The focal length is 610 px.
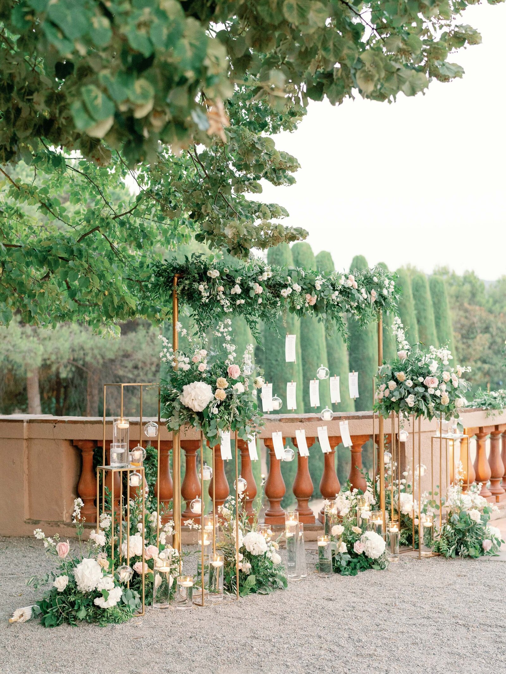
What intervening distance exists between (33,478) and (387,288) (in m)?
3.50

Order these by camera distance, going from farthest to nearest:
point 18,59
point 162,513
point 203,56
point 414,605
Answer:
point 162,513 > point 414,605 > point 18,59 > point 203,56

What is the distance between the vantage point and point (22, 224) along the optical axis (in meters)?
5.88

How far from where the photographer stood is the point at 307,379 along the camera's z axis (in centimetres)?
1473

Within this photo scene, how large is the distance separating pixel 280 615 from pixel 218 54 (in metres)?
3.27

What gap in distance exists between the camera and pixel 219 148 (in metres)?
4.53

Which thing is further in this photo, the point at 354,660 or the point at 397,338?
the point at 397,338

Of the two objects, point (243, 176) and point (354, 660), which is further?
point (243, 176)

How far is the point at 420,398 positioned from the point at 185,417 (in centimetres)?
186

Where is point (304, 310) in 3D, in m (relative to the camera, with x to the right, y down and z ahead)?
(0.39, -0.20, 4.68)

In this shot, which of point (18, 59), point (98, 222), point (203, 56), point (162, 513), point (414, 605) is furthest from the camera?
point (98, 222)

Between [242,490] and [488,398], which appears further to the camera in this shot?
[488,398]

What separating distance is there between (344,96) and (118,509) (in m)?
3.90

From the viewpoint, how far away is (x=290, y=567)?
4.39m

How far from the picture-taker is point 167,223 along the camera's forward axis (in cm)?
599

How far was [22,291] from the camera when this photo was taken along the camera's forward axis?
4332mm

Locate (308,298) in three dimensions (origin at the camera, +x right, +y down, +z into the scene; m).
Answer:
(0.42, -0.29, 4.60)

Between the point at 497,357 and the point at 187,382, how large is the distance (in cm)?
1654

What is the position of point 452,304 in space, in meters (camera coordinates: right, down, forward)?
(6.19, -1.00, 19.08)

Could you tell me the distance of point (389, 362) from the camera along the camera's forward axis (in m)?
5.02

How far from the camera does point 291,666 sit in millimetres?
2996

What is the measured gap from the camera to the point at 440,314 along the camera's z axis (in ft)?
55.1

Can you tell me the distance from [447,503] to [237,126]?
3.46 metres
